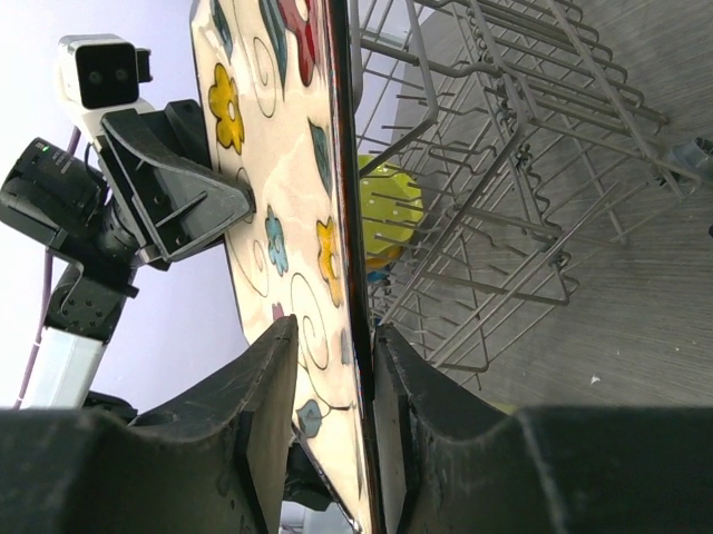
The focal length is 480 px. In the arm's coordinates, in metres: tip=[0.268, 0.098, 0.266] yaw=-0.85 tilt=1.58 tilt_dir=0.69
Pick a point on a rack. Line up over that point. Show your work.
Rack: pixel (539, 184)
Going straight down, the gripper lands: right of the picture
Offset right in the picture: about -0.092 m
Offset up in the picture: about 0.280 m
Picture right, in the arm's axes = (cos(yaw), sin(yaw)) = (cos(-0.85), sin(-0.85)) = (0.660, -0.751)
Picture up, in the arm's axes = (-sin(yaw), cos(yaw)) = (0.751, 0.660)
Move = offset right * picture right + offset up * picture up = -0.092 * (0.660, -0.751) + 0.280 * (0.751, 0.660) = (0.150, 0.254) m
New position = tip + move = (0.268, 0.098) + (0.150, 0.254) = (0.418, 0.352) m
Distance to move = sqrt(0.150^2 + 0.254^2) = 0.295 m
Lined up before moving (within 0.02 m)? 0.295 >= 0.02, so no
